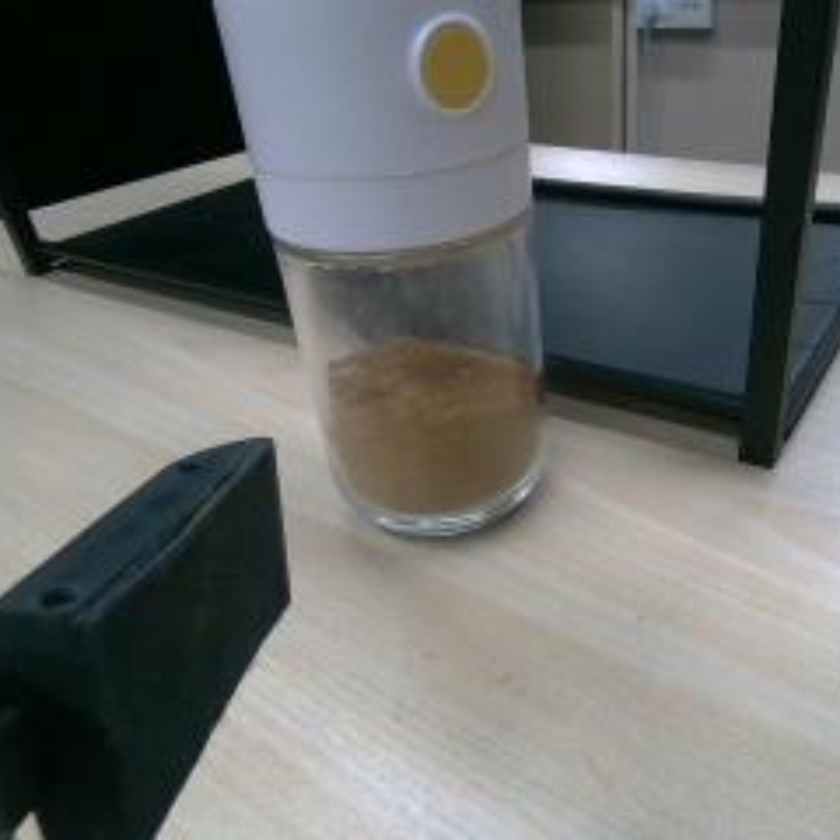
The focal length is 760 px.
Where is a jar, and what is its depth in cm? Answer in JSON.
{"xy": [383, 106], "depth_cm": 15.2}
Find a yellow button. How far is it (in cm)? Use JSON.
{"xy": [453, 54], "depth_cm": 15.1}
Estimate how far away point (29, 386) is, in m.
0.310
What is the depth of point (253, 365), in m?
0.312
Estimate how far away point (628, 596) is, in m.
0.193
